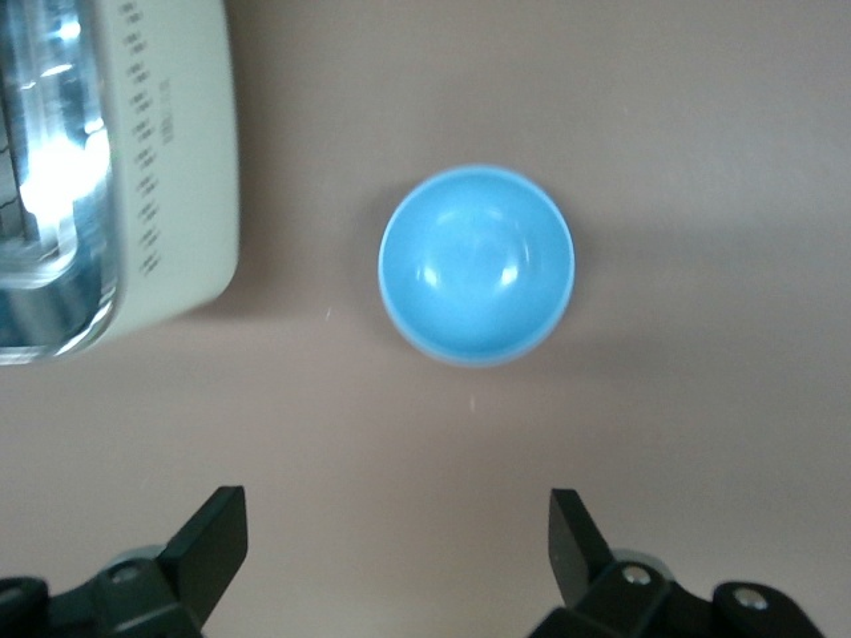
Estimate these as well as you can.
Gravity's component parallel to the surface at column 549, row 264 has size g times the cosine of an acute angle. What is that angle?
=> 48°
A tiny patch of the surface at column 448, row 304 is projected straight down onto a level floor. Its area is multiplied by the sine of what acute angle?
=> 72°
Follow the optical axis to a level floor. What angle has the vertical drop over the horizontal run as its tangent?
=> 79°
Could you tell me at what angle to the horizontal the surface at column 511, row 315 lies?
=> 32°
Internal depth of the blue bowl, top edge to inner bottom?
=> 3.1cm
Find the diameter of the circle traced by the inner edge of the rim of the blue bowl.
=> 13.1cm
